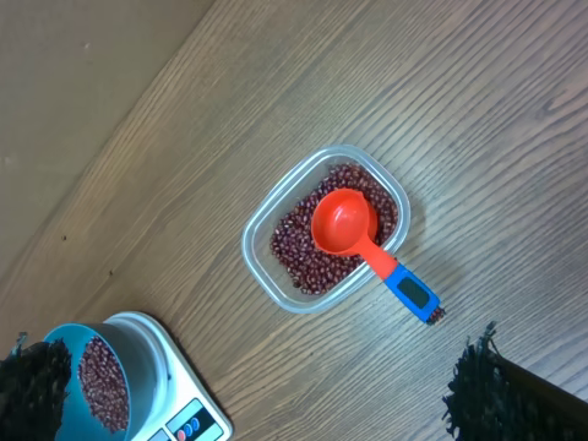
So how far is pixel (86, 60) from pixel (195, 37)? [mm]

Roughly 143 millimetres.

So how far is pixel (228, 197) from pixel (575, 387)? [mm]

Roughly 393 millimetres.

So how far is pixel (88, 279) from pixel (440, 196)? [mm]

Roughly 502 millimetres.

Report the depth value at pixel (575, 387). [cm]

Depth: 36.2 centimetres.

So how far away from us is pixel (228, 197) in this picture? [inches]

Estimated at 19.4 inches.

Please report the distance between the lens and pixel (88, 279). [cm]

58.1 centimetres or so.

